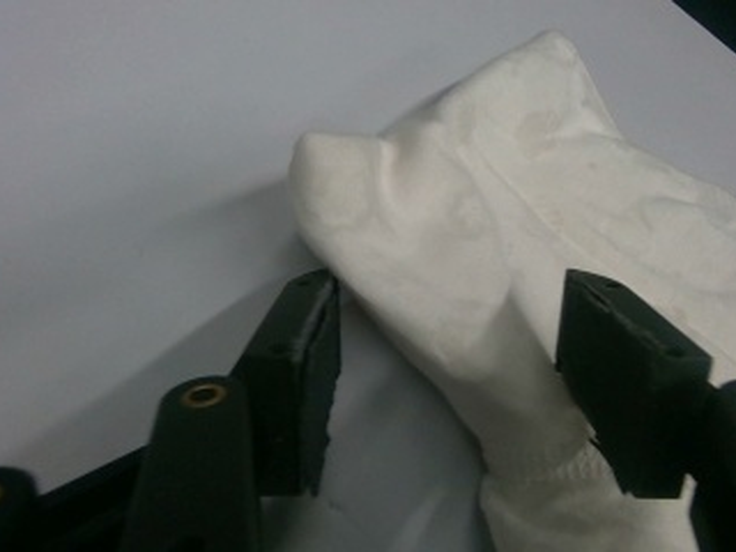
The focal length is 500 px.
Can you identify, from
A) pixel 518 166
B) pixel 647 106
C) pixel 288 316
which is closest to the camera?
pixel 288 316

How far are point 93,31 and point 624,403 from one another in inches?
6.16

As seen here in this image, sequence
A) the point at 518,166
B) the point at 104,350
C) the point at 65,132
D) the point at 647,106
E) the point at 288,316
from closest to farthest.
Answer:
the point at 288,316
the point at 104,350
the point at 65,132
the point at 518,166
the point at 647,106

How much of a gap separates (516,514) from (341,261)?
5.3 centimetres

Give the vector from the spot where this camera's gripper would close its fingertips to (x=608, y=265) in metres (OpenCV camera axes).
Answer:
(0.048, -0.010, 0.020)

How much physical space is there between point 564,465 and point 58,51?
151mm

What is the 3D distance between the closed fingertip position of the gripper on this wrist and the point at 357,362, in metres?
0.024

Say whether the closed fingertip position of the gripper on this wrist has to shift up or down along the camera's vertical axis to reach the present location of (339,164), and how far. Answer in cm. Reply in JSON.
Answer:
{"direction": "up", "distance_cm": 2.8}

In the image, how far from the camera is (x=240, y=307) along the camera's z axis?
0.111 meters

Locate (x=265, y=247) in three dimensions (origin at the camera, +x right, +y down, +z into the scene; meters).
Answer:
(-0.024, -0.007, 0.121)

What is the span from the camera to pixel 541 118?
0.155m

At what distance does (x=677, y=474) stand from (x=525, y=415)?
24mm

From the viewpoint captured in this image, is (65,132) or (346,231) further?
(65,132)

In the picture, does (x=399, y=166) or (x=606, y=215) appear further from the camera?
(x=606, y=215)

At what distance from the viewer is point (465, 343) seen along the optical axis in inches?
3.39

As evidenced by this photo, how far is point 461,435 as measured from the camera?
11.3 cm

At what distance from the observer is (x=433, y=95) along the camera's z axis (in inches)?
6.90

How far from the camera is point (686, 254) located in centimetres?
14.2

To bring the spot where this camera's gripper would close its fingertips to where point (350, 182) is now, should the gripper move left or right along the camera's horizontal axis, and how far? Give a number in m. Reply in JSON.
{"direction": "left", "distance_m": 0.022}

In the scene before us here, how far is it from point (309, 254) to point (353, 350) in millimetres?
27

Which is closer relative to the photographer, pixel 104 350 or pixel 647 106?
pixel 104 350

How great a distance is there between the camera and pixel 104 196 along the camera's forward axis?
115 millimetres

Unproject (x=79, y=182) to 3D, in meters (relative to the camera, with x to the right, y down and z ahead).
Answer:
(-0.063, -0.021, 0.115)

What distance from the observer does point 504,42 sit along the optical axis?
0.699ft

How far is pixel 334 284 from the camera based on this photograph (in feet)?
0.296

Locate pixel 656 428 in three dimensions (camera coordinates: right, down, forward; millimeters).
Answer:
(40, 21, 65)

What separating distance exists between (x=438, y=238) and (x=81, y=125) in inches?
3.55
